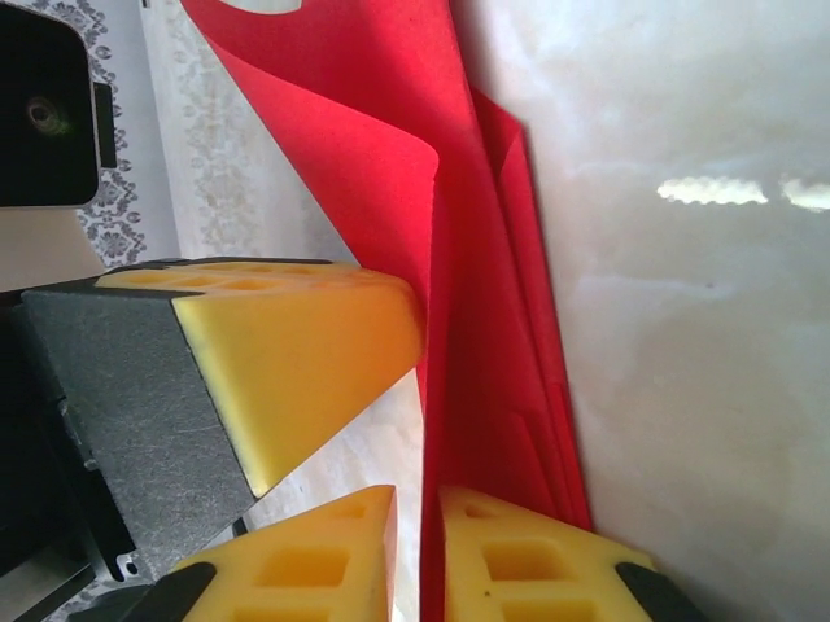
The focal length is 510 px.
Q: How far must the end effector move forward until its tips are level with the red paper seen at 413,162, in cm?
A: 2 cm
